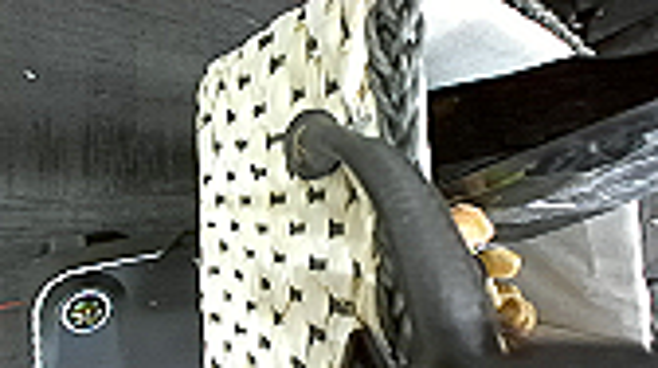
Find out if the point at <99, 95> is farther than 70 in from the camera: No
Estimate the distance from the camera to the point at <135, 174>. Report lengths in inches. 28.9 in
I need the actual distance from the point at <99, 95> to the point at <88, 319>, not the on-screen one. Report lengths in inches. 18.0 in
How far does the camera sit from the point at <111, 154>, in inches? 27.9 in
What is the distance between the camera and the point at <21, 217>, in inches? 24.5 in
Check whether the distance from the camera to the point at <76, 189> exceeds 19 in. Yes
